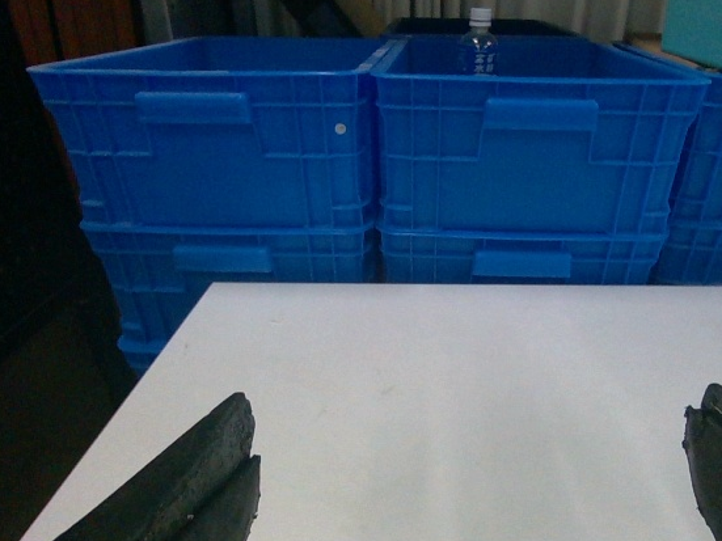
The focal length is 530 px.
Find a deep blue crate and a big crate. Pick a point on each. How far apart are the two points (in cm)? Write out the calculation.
Deep blue crate: at (236, 131), depth ≈ 50.0 cm
Big crate: at (565, 143), depth ≈ 51.4 cm
Gap in the image plane ≈ 31.4 cm
Depth gap = 51.4 − 50.0 = 1.4 cm
Straight-line distance = √(gap in the image plane² + depth gap²) = √(31.4² + 1.4²) = 31.4 cm
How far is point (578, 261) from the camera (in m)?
0.578
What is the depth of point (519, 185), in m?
0.538
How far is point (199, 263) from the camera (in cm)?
56.5
